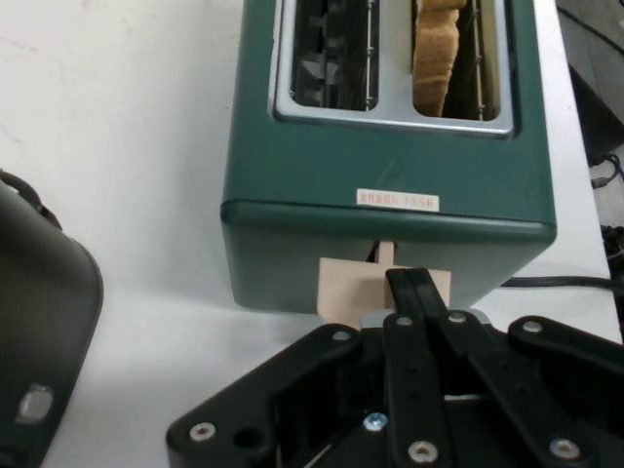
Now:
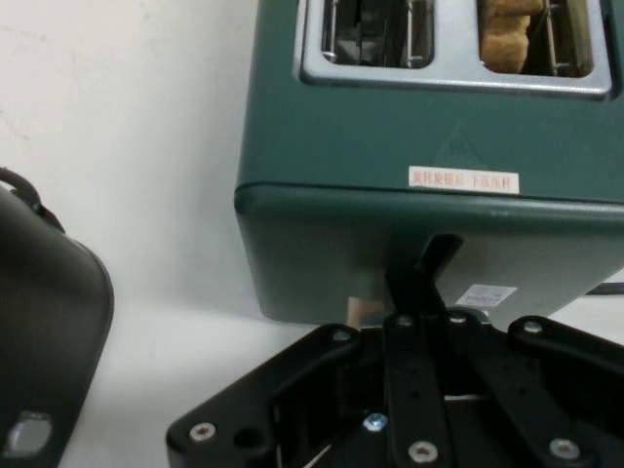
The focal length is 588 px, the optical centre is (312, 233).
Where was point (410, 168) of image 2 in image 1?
[358, 190]
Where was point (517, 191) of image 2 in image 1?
[437, 209]
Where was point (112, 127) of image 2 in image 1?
[99, 133]
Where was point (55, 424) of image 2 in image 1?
[55, 396]
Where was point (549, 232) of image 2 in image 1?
[462, 240]
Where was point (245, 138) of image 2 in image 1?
[229, 163]
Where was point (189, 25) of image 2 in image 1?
[169, 40]
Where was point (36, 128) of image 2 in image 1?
[28, 132]
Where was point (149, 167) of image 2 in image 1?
[133, 170]
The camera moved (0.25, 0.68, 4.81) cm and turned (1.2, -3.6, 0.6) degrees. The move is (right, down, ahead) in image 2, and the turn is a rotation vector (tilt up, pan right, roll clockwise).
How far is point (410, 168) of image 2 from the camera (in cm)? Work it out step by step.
Match in image 1: (358, 190)
Lens distortion: small
Corrected for the turn = (358, 190) rotated by (-1.2, 3.6, -0.6) degrees = (395, 201)
Parallax in y = 201 − 168 = 33 px
Pixels from centre = 201 − 233 = -32 px
Depth = (focal length × move down − pixels from centre × move ahead) ÷ parallax = (588 × 0.68 − (-32) × 4.81) ÷ 33 = (399.84 − (-153.92)) ÷ 33 = 553.76 ÷ 33 = 16.8 cm
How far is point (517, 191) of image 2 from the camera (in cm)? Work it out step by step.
Match in image 1: (437, 209)
Lens distortion: small
Corrected for the turn = (437, 209) rotated by (-1.2, 3.6, -0.6) degrees = (476, 220)
Parallax in x = 476 − 517 = -41 px
Pixels from centre = 476 − 312 = 164 px
Depth = (focal length × move right − pixels from centre × move ahead) ÷ parallax = (588 × 0.25 − 164 × 4.81) ÷ (-41) = (147 − 788.84) ÷ (-41) = -641.84 ÷ (-41) = 15.7 cm
